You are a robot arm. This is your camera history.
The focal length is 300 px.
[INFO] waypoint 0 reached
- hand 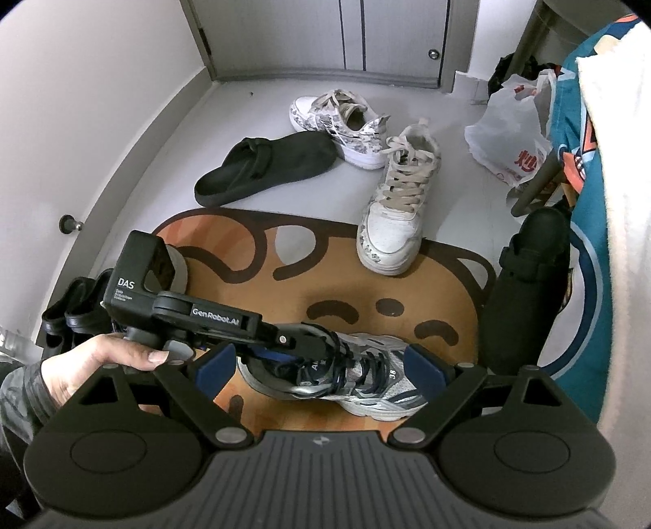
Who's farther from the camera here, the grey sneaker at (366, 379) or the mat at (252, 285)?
mat
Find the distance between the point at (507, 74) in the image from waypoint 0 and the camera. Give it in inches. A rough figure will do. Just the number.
21
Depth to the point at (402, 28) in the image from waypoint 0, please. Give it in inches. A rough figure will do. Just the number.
21
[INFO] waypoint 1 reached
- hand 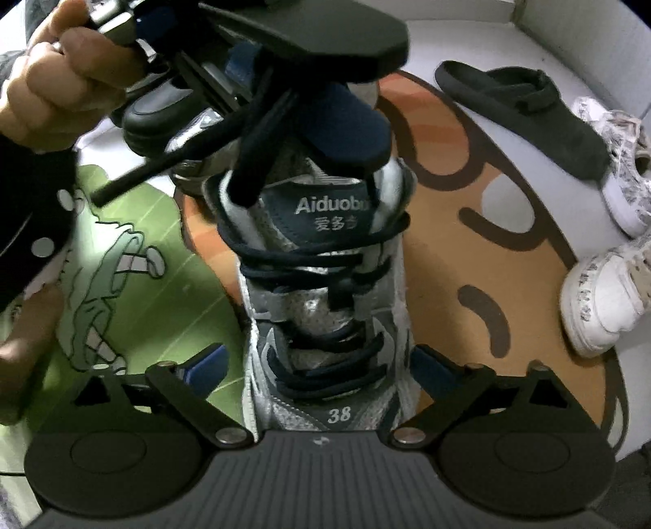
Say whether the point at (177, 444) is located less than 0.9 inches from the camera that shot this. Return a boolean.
False
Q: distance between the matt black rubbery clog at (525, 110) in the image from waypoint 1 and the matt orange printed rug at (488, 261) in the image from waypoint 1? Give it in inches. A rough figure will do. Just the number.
9
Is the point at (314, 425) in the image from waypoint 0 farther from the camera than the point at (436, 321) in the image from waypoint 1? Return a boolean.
True
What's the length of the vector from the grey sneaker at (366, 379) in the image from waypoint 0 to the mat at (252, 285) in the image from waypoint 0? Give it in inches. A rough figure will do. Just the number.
10
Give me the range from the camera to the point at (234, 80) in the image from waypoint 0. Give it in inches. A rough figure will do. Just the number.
31
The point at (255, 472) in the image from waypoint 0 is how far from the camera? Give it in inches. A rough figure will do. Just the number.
2
